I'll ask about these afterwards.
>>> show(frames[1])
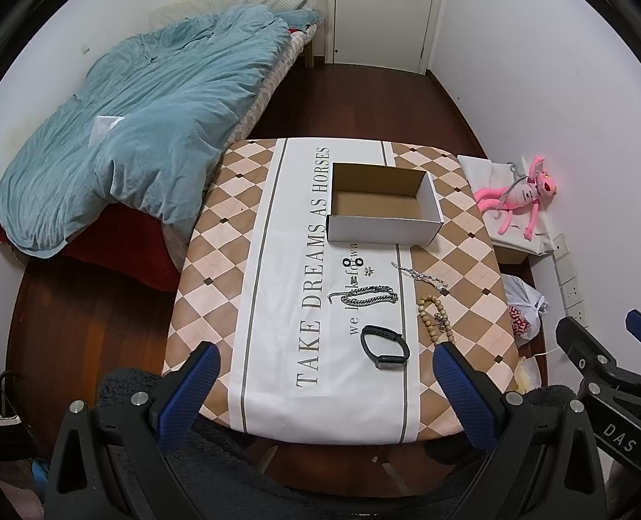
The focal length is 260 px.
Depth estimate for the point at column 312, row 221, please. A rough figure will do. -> approx. 45 centimetres
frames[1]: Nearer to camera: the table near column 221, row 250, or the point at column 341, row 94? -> the table near column 221, row 250
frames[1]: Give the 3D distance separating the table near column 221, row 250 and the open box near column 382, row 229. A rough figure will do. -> approx. 27 centimetres
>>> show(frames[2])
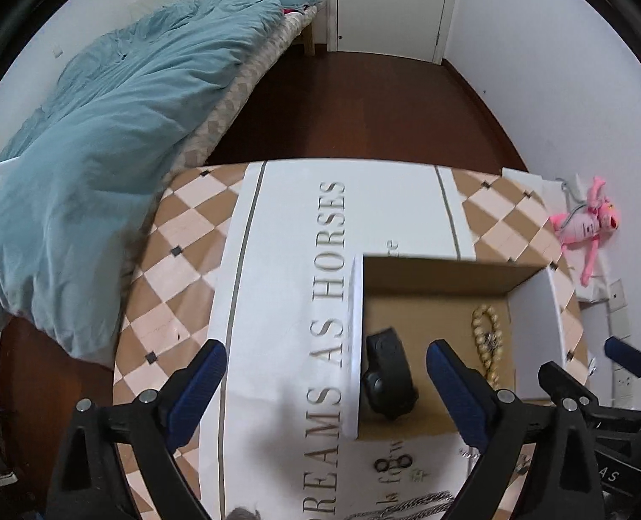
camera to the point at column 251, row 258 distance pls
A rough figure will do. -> approx. 25 centimetres
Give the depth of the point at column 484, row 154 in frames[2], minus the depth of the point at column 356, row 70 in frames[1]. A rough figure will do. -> -81 centimetres
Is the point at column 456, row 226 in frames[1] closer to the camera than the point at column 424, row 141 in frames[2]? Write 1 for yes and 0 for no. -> 1
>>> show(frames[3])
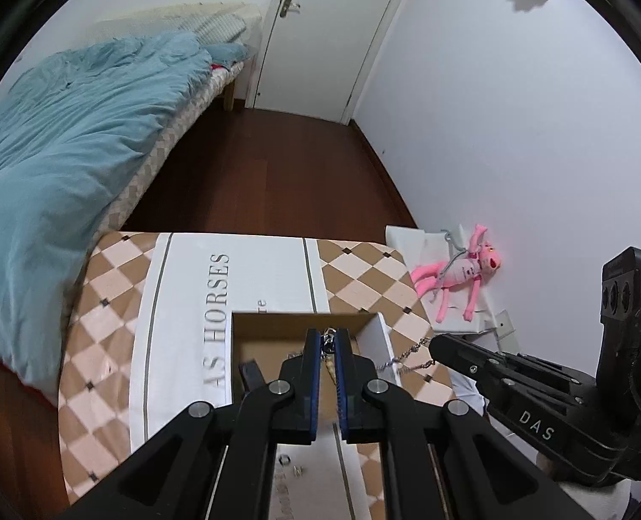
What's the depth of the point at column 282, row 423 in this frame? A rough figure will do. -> approx. 7 centimetres
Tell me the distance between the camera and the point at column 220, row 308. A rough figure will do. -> approx. 32 centimetres
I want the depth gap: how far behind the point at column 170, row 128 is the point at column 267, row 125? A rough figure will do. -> approx. 113 centimetres
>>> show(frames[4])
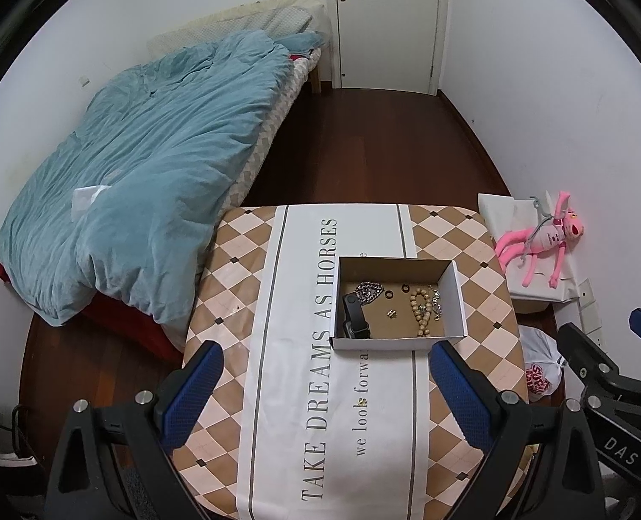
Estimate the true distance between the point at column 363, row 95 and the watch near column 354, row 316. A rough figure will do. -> approx. 210 centimetres
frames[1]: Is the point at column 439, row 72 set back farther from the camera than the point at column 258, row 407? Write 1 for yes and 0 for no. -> 1
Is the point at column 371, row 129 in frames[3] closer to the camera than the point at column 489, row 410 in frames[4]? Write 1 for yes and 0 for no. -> 0
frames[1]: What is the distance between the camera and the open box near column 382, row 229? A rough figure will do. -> approx. 39 centimetres
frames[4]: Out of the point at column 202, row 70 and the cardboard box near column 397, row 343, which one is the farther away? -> the point at column 202, row 70
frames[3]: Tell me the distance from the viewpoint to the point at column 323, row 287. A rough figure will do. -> approx. 39 centimetres
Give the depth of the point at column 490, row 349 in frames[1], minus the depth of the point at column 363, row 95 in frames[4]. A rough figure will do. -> -151 centimetres
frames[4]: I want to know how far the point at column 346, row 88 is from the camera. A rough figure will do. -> approx. 193 centimetres
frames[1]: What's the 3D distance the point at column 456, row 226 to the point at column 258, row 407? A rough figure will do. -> approx. 46 centimetres
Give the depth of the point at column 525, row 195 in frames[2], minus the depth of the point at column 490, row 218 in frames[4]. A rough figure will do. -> -49 centimetres
